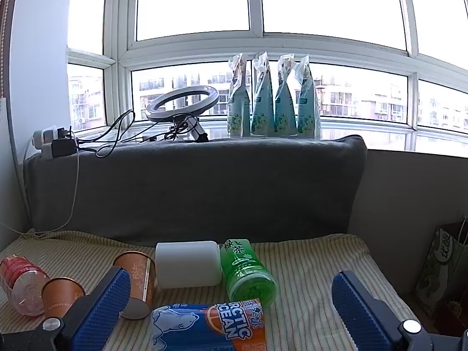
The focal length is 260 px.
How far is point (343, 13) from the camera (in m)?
1.014
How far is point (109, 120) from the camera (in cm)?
118.3
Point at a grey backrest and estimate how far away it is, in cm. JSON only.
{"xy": [258, 190], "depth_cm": 52.3}
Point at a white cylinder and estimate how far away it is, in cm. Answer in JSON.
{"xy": [186, 264], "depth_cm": 36.4}
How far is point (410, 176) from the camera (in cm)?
48.9
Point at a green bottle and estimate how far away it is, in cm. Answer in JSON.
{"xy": [249, 279], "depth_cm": 31.5}
